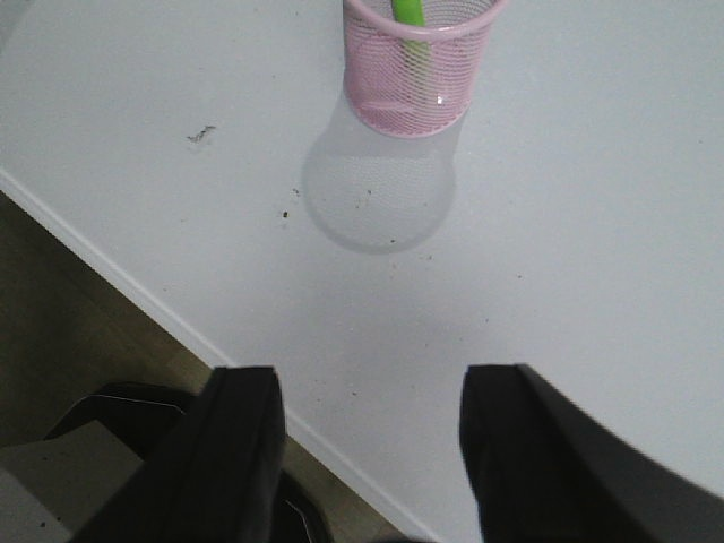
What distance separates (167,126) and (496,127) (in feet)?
0.67

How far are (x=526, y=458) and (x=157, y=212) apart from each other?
287 mm

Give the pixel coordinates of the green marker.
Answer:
(407, 13)

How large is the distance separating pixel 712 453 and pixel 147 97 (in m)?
0.38

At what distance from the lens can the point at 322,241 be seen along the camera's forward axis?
32.5 cm

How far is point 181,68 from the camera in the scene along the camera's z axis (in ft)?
1.18

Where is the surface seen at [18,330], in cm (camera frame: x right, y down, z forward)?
(-63.5, 13.5, 105.1)

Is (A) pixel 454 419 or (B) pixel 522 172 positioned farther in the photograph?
(B) pixel 522 172

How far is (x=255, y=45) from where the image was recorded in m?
0.37

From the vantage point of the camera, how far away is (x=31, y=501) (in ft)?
2.22

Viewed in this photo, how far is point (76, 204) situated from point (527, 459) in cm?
31.5

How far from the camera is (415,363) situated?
0.30m

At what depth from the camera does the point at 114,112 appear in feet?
1.14

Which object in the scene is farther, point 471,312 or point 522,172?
point 522,172

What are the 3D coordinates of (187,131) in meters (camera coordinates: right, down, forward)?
(-0.105, -0.078, 0.345)

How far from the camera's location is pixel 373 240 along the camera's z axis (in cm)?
32.5

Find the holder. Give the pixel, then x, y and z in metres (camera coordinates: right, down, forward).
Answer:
[422,63], at (0.032, -0.096, 0.276)

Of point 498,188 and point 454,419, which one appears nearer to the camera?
point 454,419

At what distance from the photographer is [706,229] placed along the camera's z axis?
13.07 inches
